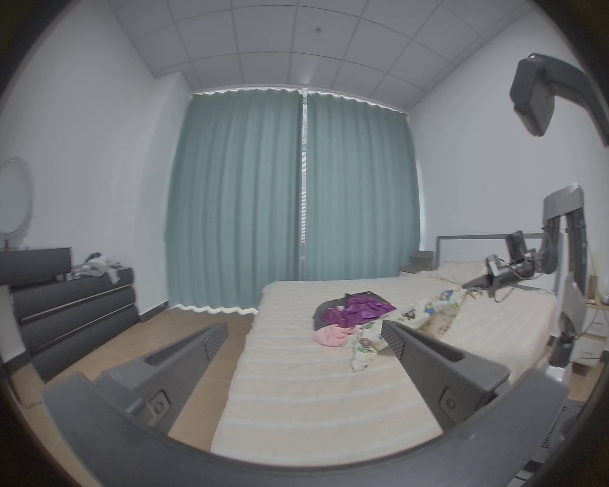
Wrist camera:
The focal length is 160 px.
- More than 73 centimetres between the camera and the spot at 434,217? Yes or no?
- yes
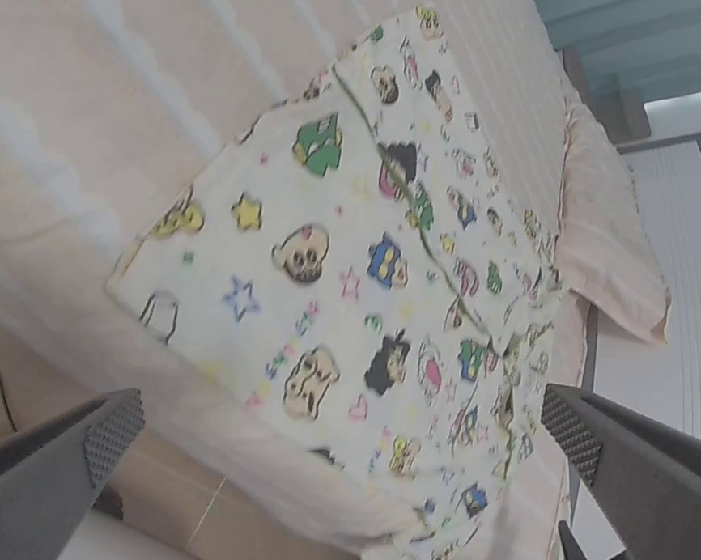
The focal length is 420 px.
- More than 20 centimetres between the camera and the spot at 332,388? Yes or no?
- yes
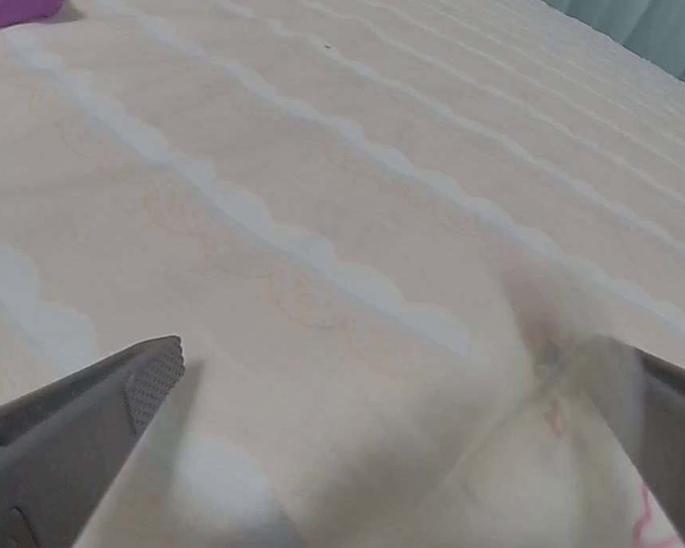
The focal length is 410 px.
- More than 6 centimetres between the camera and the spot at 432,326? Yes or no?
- yes
